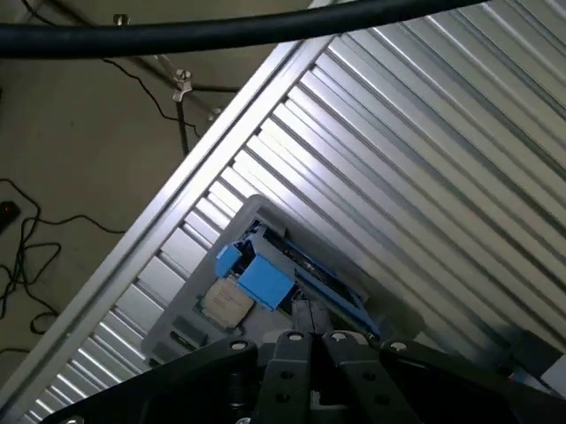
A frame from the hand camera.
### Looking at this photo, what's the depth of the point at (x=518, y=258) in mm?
341 mm, roughly.

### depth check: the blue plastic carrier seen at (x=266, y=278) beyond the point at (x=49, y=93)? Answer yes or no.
No

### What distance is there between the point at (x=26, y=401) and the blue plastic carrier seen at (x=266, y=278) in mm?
My estimate is 377 mm.

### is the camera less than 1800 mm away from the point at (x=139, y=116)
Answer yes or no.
Yes

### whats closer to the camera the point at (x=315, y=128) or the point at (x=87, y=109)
It's the point at (x=315, y=128).

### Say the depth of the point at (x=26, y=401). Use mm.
Its depth is about 382 mm.

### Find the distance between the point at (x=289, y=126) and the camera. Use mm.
Maybe 339 mm.

